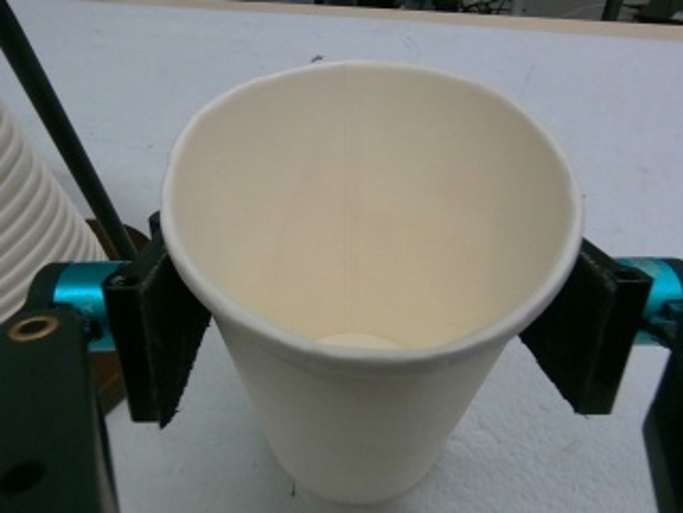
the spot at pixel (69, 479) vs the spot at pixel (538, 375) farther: the spot at pixel (538, 375)
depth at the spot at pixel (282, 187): 109 mm
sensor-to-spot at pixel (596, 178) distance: 210 mm
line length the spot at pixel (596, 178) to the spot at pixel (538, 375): 106 mm
